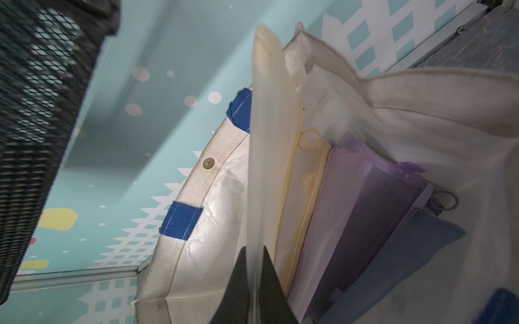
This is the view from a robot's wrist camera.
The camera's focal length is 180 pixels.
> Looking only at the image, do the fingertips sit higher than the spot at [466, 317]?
Yes.
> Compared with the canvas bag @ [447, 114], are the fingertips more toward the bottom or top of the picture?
The fingertips are closer to the bottom edge than the canvas bag @ [447, 114].
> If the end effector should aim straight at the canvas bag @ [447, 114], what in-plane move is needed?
3.6 in to the right and 2.6 in up, then it's aligned.
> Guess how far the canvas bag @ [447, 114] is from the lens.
Roughly 3.4 in.
